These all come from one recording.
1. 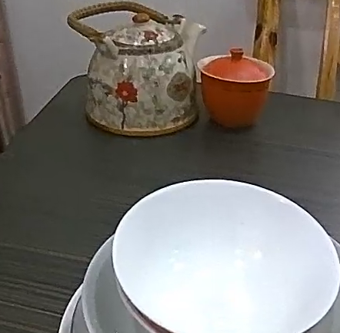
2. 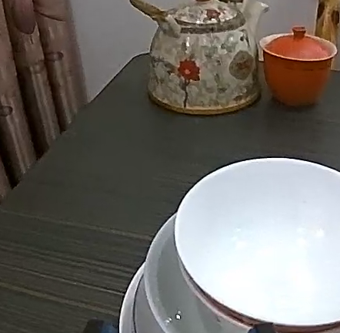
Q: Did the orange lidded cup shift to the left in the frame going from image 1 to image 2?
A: no
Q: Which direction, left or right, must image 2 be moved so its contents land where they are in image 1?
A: left
